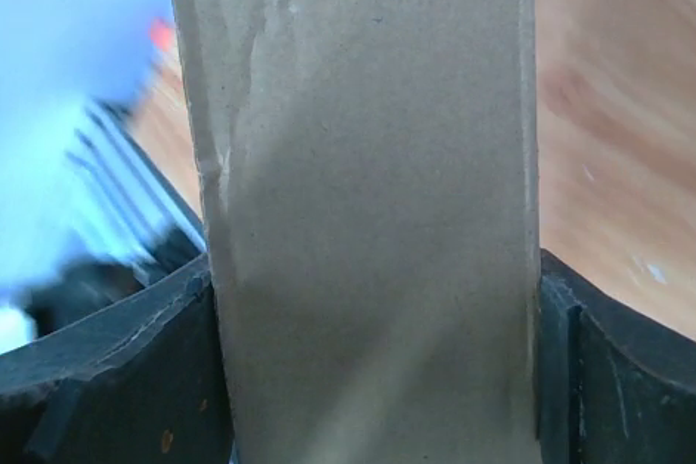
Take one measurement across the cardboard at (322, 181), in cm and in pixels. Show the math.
Physical span ≈ 5.6 cm
Edge pixels: (202, 184), (535, 177)
Span in the image = sqrt((535 - 202)^2 + (184 - 177)^2) = 333 px
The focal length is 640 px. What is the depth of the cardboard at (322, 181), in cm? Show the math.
Depth = focal length * physical span / span in the image = 640 * 5.6 / 333 = 10.8 cm
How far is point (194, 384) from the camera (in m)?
0.106
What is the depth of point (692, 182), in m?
0.346
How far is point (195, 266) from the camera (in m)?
0.122
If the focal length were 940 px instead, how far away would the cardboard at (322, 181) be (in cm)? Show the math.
Depth = focal length * physical span / span in the image = 940 * 5.6 / 333 = 15.8 cm
